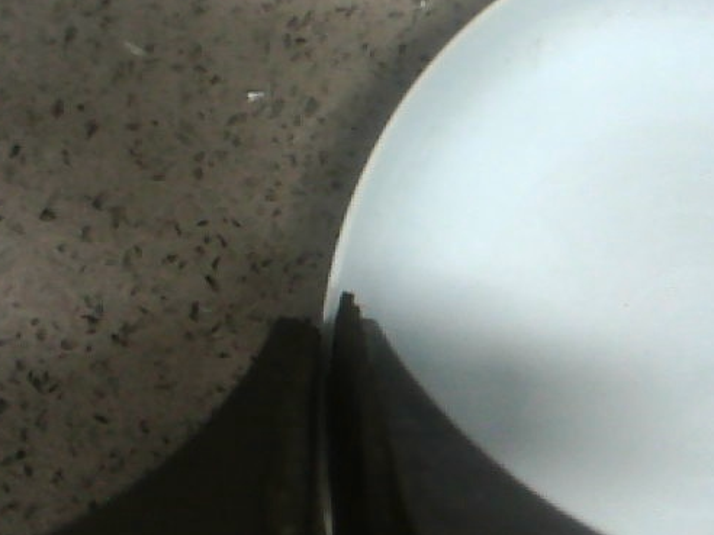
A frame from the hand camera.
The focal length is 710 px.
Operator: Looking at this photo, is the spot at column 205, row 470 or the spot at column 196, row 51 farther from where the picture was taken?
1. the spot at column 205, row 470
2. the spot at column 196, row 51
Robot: 2. the spot at column 196, row 51
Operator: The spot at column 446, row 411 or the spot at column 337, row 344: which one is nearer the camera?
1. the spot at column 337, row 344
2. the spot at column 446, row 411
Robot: 1. the spot at column 337, row 344
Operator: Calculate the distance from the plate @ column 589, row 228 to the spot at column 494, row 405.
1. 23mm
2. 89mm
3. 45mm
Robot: 3. 45mm
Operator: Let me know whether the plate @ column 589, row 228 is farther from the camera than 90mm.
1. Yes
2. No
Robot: 1. Yes
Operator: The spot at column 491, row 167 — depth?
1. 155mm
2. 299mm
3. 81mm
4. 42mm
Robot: 1. 155mm
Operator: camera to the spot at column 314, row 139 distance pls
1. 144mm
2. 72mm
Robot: 1. 144mm
